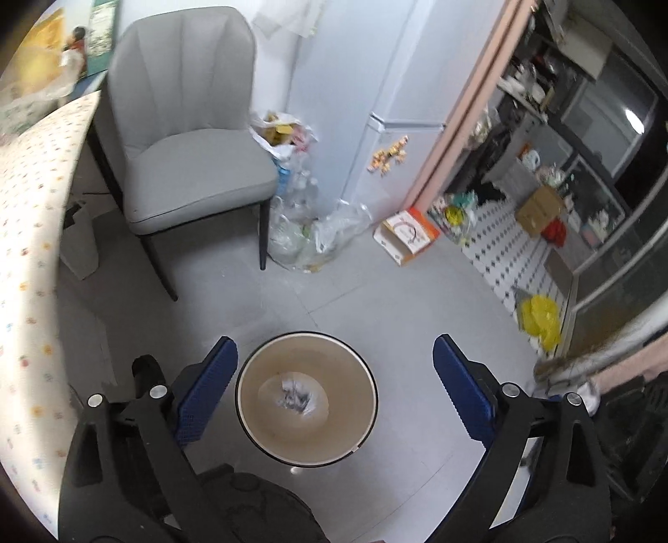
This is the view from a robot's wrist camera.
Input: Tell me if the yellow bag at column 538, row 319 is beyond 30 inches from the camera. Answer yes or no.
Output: Yes
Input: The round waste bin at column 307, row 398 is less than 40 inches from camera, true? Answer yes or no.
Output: Yes
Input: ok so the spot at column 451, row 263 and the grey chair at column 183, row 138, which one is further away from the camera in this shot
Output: the spot at column 451, row 263
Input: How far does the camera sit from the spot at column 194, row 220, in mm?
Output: 572 millimetres or so.
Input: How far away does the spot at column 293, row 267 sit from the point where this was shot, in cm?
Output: The camera is 99.9 centimetres from the spot at column 293, row 267.
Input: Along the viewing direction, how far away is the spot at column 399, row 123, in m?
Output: 0.733 metres or so.
